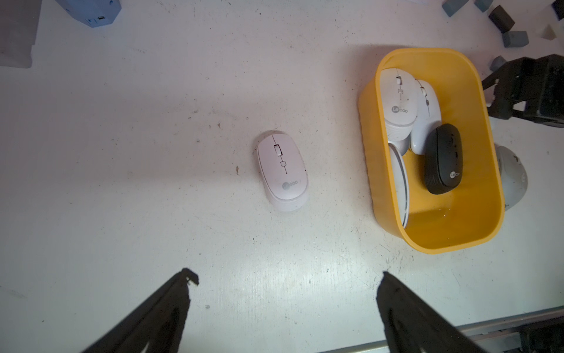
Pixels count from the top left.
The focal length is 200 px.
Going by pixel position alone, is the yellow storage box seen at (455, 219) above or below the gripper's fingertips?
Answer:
Above.
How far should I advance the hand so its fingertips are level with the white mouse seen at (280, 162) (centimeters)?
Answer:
Approx. 17.1cm.
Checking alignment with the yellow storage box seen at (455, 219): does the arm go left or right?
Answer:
Right.
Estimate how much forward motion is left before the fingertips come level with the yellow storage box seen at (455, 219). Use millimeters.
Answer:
Approx. 176mm.
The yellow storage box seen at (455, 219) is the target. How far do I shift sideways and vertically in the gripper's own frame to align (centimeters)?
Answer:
26.4cm right, then 10.6cm down.
